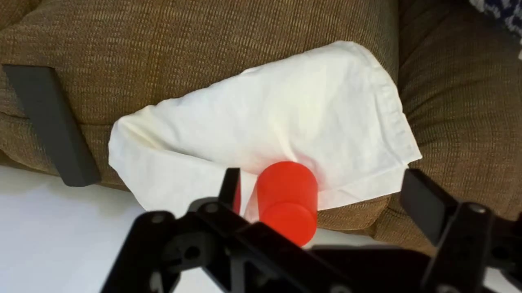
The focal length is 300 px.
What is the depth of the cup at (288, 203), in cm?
32.0
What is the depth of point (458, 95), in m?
0.435
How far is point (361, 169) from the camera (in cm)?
34.7
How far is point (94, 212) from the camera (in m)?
0.494
